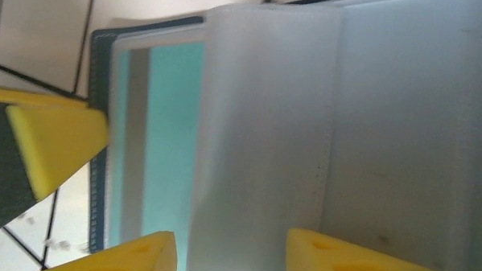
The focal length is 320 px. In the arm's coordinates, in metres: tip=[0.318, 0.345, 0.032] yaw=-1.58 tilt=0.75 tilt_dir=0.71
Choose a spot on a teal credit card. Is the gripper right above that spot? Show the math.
Teal credit card: at (155, 116)
Going straight down, the gripper lands at: (236, 244)
Error right in the image ≈ -0.038 m
Error up in the image ≈ 0.043 m
Image right, in the arm's axes = (cos(yaw), sin(yaw)) = (cos(-1.58), sin(-1.58)) = (-0.009, -1.000)
Image up, in the arm's axes = (-sin(yaw), cos(yaw)) = (1.000, -0.009)
Move = error right · image right + error up · image up = -0.038 · (-0.009, -1.000) + 0.043 · (1.000, -0.009) = (0.043, 0.038) m
Goal = tip + move = (0.318, 0.345) + (0.043, 0.038) = (0.361, 0.383) m
Length of the move = √(0.043² + 0.038²) = 0.057 m
Lined up (within 0.02 m)? 0.057 ≥ 0.02, so no
